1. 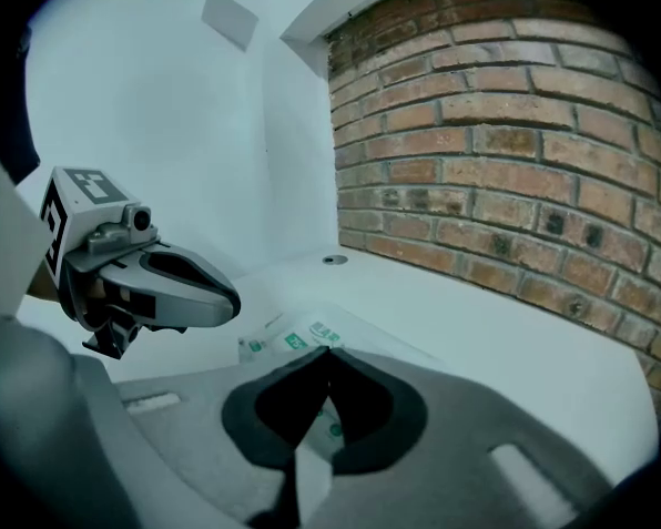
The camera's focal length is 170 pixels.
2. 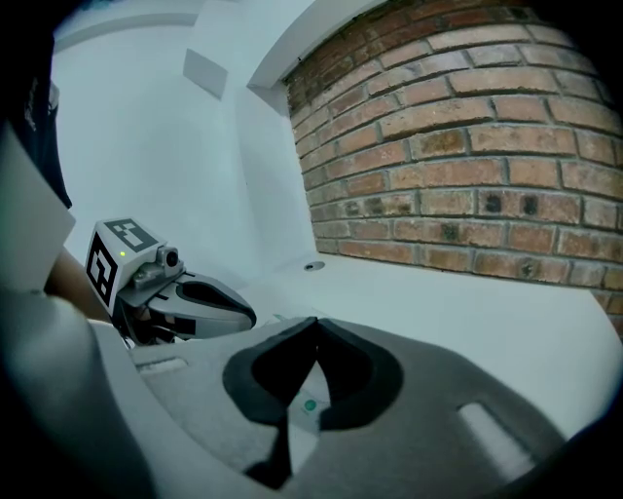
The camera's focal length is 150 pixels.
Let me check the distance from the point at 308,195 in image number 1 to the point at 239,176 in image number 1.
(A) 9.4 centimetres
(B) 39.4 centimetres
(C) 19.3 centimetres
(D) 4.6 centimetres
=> C
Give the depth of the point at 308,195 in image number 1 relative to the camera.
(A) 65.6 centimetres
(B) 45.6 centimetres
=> B
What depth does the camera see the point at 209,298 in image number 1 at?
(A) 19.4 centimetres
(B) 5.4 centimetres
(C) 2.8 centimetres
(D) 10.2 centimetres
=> D
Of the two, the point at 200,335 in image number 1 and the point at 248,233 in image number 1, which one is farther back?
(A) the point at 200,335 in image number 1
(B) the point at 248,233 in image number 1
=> B
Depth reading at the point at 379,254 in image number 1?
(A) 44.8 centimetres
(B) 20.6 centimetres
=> A
